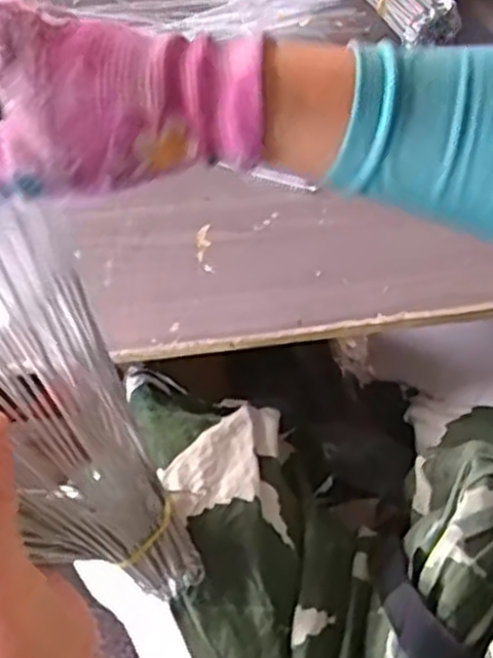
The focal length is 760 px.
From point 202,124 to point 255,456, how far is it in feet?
0.892

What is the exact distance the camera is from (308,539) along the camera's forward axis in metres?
0.461

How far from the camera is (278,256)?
490 mm

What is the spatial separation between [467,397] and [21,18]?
0.412 m

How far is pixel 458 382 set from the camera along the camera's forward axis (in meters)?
0.550

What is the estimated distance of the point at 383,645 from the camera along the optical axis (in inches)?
16.70

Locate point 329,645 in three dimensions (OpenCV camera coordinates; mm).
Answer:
(46, 168, 436)

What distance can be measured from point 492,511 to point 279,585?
0.416 ft

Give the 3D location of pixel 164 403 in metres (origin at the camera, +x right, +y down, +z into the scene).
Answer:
(-0.052, 0.047, 0.512)

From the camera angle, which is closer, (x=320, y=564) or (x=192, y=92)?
(x=192, y=92)

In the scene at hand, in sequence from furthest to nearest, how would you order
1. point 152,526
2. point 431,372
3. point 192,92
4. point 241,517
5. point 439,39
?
point 431,372, point 439,39, point 241,517, point 152,526, point 192,92

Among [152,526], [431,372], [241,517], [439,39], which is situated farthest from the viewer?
[431,372]

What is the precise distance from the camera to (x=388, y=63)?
254 millimetres

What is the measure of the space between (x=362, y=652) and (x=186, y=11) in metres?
0.428

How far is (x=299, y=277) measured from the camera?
484 mm

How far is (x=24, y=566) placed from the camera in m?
0.304

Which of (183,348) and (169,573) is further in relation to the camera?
(183,348)

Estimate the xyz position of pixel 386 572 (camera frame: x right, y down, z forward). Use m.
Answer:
(0.080, 0.136, 0.448)

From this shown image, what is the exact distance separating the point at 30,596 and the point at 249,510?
0.172 meters

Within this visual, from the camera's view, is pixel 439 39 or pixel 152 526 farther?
pixel 439 39

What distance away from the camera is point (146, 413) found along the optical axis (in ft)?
1.648

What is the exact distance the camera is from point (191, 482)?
0.453m

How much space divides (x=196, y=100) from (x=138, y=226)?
10.37 inches
